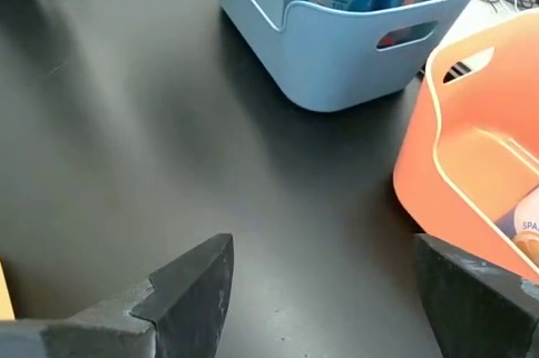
Q: Which side would I find the orange bin at [503, 123] on relative to my fingers, left or right?
A: right
Q: Tell me the along-axis distance from the gripper's tips to the blue bin at [313, 41]. Use inches. Roughly is fine. Just the number.
A: 8
Q: up or down in the cam view to aim at the blue bin at [313, 41]
A: up
Q: how far do I still have to push forward to be even with the orange bin at [503, 123]
Use inches. Roughly is fine. Just the number.
A: 10
